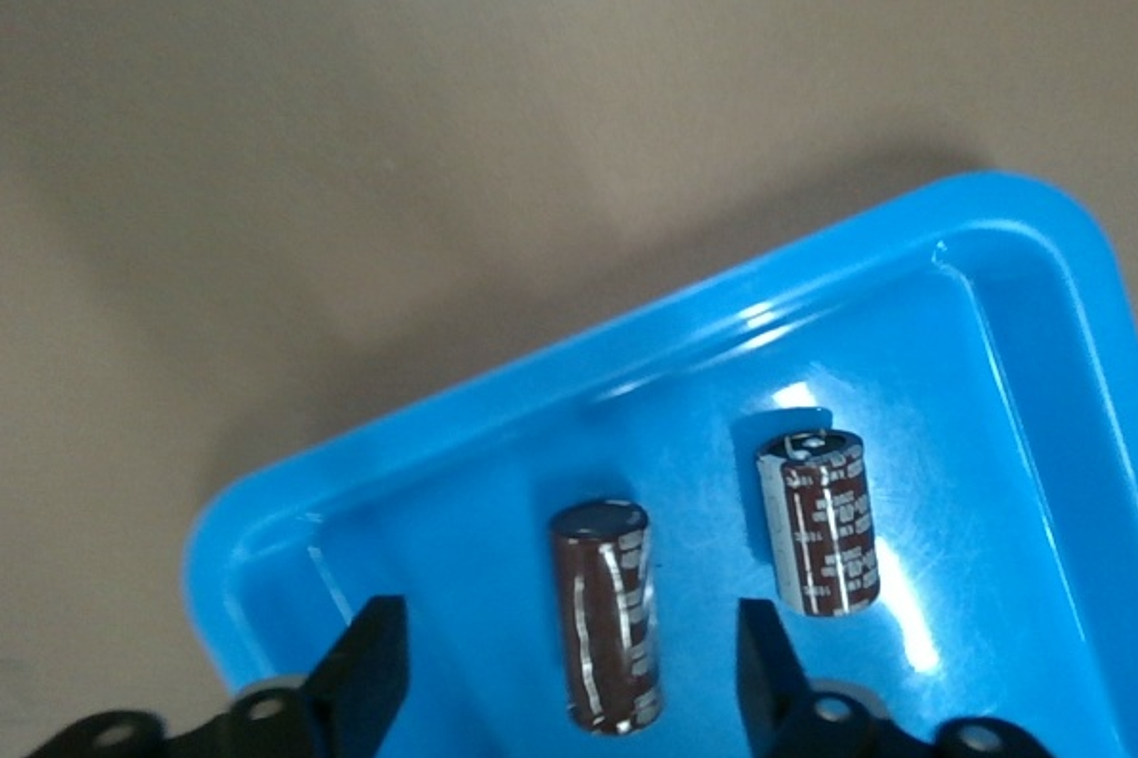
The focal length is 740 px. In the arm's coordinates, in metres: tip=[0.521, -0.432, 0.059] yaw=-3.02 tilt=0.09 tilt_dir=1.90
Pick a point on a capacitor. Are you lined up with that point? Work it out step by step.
Capacitor: at (600, 537)
Where the gripper would land: (576, 582)
Gap right in the image ~ 0.008 m
Gap up in the image ~ 0.012 m
Image right, in the arm's axes = (cos(yaw), sin(yaw)) = (cos(-3.02), sin(-3.02)) = (-0.993, -0.121)
Image up, in the arm's axes = (-sin(yaw), cos(yaw)) = (0.121, -0.993)
Move = gap right * image right + gap up * image up = 0.008 * (-0.993, -0.121) + 0.012 * (0.121, -0.993) = (-0.006, -0.013) m
Goal = tip + move = (0.521, -0.432) + (-0.006, -0.013) = (0.515, -0.445) m
Length of the move = sqrt((-0.006)**2 + (-0.013)**2) = 0.014 m
Lined up (within 0.02 m)? 0.014 < 0.02, so yes
